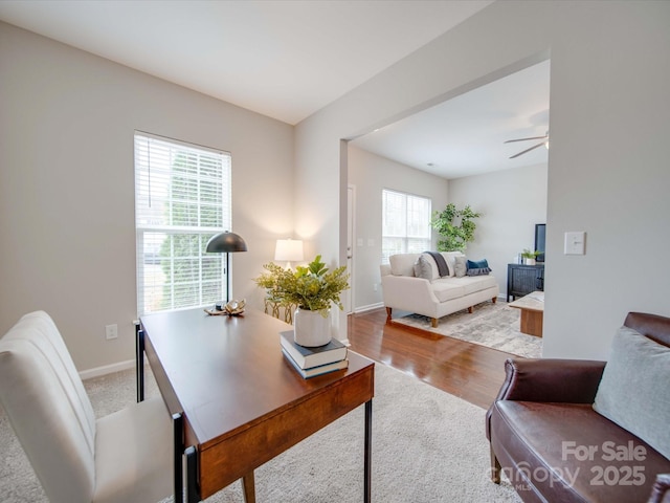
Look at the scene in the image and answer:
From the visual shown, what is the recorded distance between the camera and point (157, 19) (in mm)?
1851

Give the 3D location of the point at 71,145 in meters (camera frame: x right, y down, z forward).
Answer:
(-2.12, -0.86, 2.13)

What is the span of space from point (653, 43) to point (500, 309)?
4.02 metres

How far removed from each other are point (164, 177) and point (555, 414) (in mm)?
3280

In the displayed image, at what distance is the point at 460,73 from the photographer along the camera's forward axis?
6.10 feet

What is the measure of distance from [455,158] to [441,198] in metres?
1.45

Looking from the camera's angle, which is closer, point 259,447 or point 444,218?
point 259,447

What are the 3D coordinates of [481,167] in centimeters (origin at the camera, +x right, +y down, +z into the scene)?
(292, -168, 528)

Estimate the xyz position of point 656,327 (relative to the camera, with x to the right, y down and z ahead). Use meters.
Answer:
(1.32, 0.31, 1.09)

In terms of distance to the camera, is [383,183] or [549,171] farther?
[383,183]

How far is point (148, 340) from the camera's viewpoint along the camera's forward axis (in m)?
1.26

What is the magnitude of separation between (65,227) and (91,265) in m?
0.34

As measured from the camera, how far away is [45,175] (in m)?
2.04

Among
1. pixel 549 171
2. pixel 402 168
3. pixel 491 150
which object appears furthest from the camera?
pixel 402 168

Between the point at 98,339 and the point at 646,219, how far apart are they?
3.71 metres

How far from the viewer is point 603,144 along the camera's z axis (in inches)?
51.7

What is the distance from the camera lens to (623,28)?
1.26 m

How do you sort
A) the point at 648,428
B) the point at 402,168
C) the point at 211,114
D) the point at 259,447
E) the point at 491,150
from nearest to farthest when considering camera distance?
the point at 259,447 < the point at 648,428 < the point at 211,114 < the point at 491,150 < the point at 402,168

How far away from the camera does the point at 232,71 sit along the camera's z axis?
2436 millimetres

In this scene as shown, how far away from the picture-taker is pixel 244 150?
3.09 m

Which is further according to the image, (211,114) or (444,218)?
(444,218)

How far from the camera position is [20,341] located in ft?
2.39

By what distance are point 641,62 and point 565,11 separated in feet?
1.62
